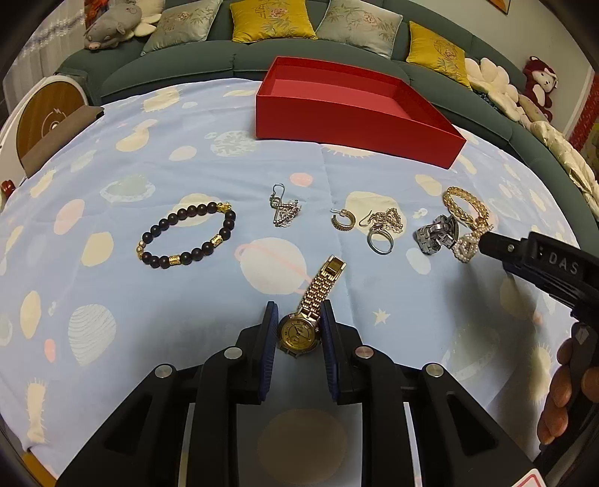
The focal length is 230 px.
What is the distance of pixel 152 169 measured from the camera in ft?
0.601

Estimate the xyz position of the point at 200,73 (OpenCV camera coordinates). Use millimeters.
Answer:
(-388, -687, 636)

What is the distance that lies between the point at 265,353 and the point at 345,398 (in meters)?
0.034

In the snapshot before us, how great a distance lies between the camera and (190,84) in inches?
12.21

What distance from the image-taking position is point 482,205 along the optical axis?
20.9 cm

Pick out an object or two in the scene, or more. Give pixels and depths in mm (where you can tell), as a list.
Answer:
- dark bead bracelet (187,236)
- green sofa (187,71): 620 mm
- red box (356,124): 201 mm
- blue planet-print cloth (150,300): 120 mm
- gold hoop earring (343,221)
- gold watch (298,332): 110 mm

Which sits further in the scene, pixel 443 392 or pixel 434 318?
pixel 434 318

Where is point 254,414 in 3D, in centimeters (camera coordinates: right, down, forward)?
(-2.4, 8.3, 9.6)

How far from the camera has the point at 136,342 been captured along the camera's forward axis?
0.342 feet

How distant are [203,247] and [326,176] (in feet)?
0.394

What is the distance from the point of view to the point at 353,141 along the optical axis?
8.64 inches

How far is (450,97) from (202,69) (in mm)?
1030

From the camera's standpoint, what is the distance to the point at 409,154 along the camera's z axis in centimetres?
22.7

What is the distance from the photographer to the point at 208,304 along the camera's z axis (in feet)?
0.410

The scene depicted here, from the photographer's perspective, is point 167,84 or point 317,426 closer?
point 317,426

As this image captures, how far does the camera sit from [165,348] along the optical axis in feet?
0.349

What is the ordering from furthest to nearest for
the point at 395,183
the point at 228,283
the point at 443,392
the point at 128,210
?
the point at 395,183 → the point at 128,210 → the point at 228,283 → the point at 443,392
